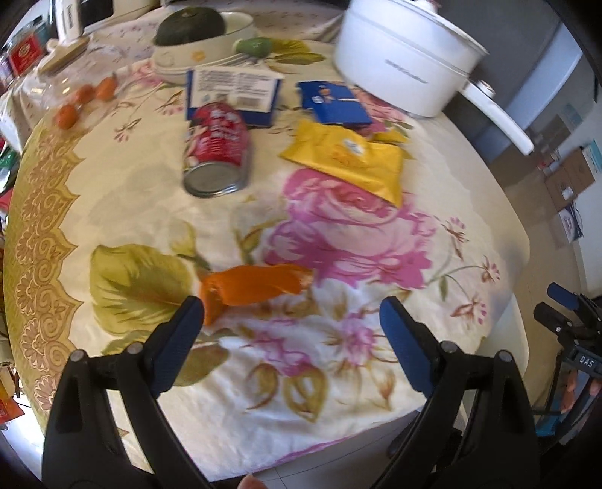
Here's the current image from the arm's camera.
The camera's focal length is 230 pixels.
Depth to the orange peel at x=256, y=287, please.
Around 13.6 centimetres.

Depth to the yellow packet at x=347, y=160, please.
Around 21.4 centimetres.

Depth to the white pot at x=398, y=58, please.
Around 20.7 centimetres.

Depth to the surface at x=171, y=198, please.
Around 18.4 centimetres.

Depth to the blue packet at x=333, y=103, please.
Around 23.2 centimetres.

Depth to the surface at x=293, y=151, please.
Around 21.1 centimetres.

